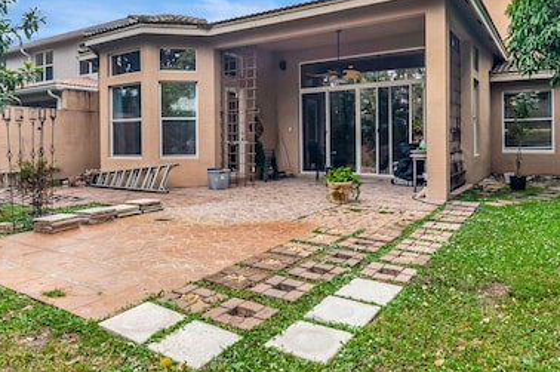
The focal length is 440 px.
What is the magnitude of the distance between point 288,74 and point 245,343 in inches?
408

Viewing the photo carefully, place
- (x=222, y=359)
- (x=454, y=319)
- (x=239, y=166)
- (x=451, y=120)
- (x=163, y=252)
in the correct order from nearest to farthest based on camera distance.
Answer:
1. (x=222, y=359)
2. (x=454, y=319)
3. (x=163, y=252)
4. (x=451, y=120)
5. (x=239, y=166)

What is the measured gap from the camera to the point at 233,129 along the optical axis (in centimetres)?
1148

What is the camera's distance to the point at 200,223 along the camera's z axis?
660cm

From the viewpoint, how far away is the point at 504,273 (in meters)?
4.17

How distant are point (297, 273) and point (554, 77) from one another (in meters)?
7.31

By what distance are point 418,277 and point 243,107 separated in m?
8.23

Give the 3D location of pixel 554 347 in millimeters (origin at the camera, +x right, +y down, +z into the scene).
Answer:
(1688, 979, 2805)

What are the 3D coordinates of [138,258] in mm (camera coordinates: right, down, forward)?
(-1521, 761, 4805)

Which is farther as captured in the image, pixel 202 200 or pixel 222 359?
pixel 202 200

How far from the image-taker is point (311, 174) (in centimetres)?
1245

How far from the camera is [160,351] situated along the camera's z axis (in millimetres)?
2822

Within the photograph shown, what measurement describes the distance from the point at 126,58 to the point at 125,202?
4.60 metres

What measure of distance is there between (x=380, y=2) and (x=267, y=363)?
274 inches

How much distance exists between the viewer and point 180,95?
10.7m

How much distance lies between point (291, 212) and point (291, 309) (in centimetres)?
394

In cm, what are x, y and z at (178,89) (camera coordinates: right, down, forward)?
(-251, -241, 1068)

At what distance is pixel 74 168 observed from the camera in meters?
12.3

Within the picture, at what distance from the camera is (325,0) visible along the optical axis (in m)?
8.25

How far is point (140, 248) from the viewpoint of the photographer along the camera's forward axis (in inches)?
205

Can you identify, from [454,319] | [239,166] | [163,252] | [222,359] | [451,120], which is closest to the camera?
[222,359]

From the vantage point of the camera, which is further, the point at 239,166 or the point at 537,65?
the point at 239,166

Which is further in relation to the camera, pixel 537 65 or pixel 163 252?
pixel 537 65
